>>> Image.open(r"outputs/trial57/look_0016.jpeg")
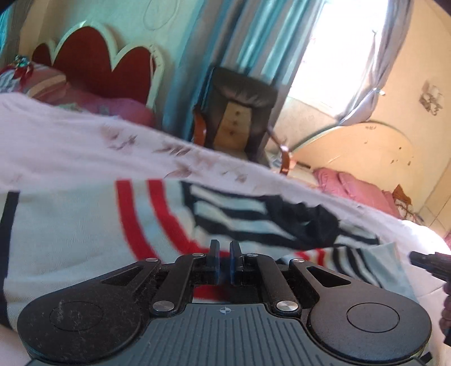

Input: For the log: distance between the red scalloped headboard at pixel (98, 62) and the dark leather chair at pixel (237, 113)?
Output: 42.9 inches.
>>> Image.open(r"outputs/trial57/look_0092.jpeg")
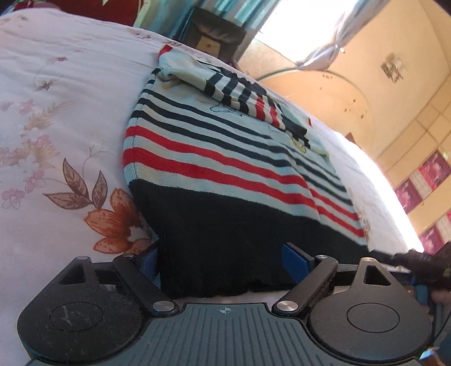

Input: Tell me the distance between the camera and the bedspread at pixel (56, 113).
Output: 6.5 inches.
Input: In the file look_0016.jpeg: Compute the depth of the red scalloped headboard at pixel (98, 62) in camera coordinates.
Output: 43.0 inches.
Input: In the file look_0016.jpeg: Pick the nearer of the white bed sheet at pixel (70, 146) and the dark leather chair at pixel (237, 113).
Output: The white bed sheet.
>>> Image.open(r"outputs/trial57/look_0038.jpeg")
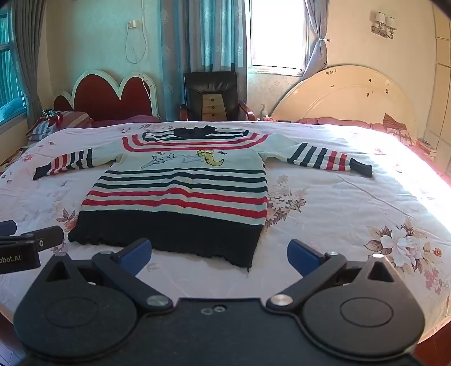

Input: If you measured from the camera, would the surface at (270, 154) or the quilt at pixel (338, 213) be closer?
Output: The quilt at pixel (338, 213).
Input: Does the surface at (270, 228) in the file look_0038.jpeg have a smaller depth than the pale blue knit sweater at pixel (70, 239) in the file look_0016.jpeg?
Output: No.
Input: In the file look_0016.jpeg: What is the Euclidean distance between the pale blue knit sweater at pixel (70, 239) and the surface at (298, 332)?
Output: 7.1 inches.
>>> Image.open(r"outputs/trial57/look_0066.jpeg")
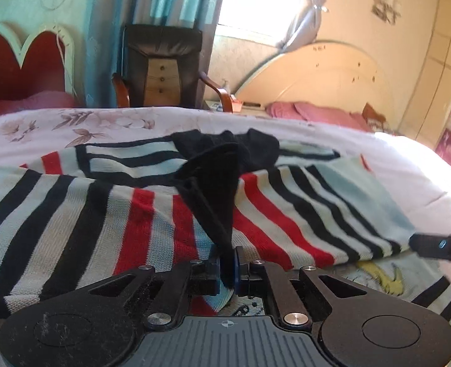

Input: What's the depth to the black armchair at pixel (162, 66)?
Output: 43.7 inches.
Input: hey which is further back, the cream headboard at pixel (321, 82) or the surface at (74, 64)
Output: The cream headboard at pixel (321, 82).
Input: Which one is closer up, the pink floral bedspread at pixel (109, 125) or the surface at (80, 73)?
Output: The pink floral bedspread at pixel (109, 125).
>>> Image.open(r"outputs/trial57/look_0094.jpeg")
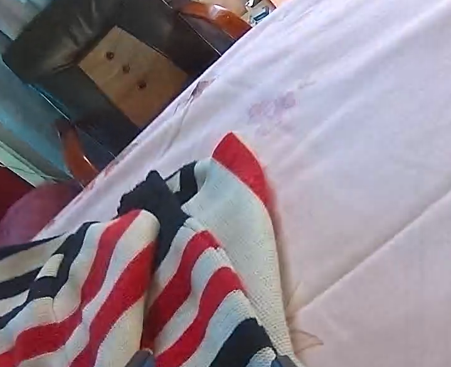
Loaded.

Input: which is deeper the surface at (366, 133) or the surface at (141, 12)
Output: The surface at (141, 12).
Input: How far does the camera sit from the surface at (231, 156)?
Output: 11.3 inches.
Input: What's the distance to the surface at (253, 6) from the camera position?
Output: 54.8 inches.
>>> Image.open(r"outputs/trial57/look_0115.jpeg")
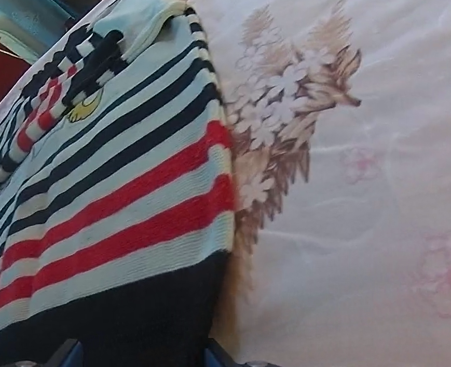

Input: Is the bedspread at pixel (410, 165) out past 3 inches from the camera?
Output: Yes.
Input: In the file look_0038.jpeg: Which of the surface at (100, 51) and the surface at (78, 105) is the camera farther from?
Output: The surface at (78, 105).
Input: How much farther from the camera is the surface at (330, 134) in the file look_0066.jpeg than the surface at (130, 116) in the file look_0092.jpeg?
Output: 8.8 inches.
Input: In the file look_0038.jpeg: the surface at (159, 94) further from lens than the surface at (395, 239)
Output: Yes.
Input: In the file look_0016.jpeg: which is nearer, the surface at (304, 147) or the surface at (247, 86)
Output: The surface at (247, 86).
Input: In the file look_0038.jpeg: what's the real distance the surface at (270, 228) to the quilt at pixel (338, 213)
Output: 6.2 inches.
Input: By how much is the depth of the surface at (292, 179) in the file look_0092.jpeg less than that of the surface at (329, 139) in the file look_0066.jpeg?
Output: 5.1 inches.
